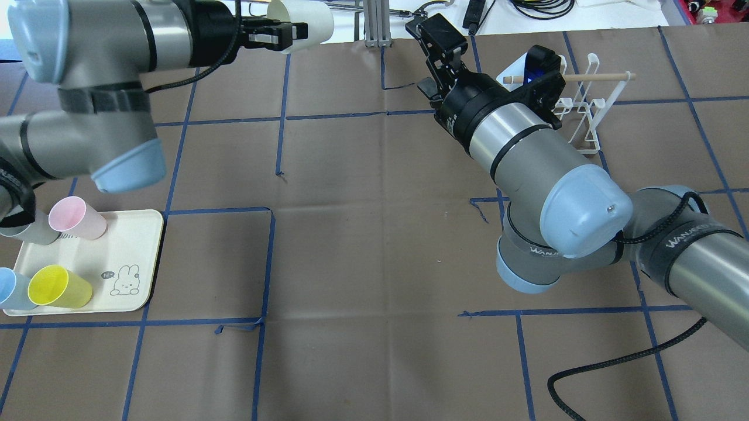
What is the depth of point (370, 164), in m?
0.925
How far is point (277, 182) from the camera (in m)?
0.918
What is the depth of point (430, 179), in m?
0.906
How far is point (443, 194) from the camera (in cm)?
88.4
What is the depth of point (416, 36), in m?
0.485
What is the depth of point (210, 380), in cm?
75.6
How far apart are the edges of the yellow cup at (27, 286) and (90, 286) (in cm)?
9.9
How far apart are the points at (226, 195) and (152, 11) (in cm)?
51.9
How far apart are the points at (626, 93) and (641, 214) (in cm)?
67.7
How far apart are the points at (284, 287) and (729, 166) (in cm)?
97.6
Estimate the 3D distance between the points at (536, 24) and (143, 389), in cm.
130.9
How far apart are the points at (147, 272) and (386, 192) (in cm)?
52.7
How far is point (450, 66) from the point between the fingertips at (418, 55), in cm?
10.5
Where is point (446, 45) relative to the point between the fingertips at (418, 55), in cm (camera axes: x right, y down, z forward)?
1.8, 3.2, -11.0
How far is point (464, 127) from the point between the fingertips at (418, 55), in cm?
16.5
